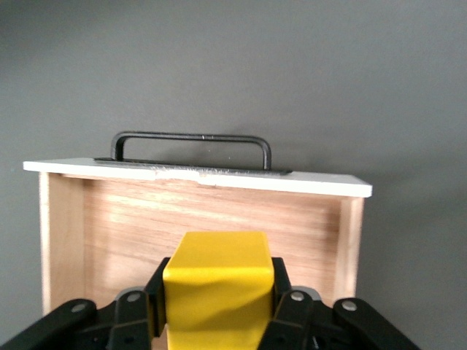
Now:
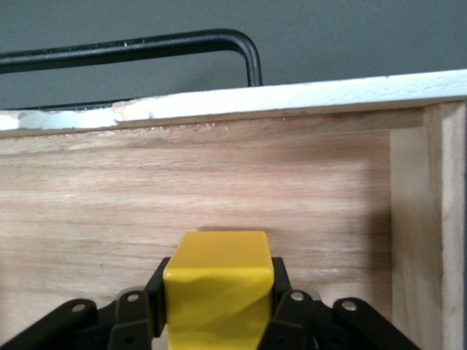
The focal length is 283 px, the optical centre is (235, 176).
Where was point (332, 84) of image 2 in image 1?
[297, 182]
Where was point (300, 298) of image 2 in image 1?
on the gripper
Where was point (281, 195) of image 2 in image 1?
[276, 221]
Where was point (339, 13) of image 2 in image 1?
[335, 100]
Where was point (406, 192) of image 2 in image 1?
[342, 230]
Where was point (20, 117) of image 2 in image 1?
[155, 174]
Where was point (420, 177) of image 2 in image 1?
[346, 224]
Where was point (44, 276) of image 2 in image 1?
[133, 248]
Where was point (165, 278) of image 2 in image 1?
moved
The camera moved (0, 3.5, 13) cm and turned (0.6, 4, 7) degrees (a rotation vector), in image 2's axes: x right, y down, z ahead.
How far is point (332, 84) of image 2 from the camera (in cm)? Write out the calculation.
In image 1: (297, 182)
Lens distortion: small
With the camera's turn undone = (297, 182) rotated by (-0.6, -4, -7) degrees = (277, 179)
Shift in y = 179 − 84 = 95 px
Pixels from centre = 179 − 176 = 3 px
Depth = (focal length × move down − pixels from centre × move ahead) ÷ shift = (283 × 3.5 − 3 × 13) ÷ 95 = (990.5 − 39) ÷ 95 = 951.5 ÷ 95 = 10.0 cm
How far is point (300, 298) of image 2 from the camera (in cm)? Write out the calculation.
In image 1: it moves with the camera, so can't triangulate
Estimated depth ≈ 11.4 cm
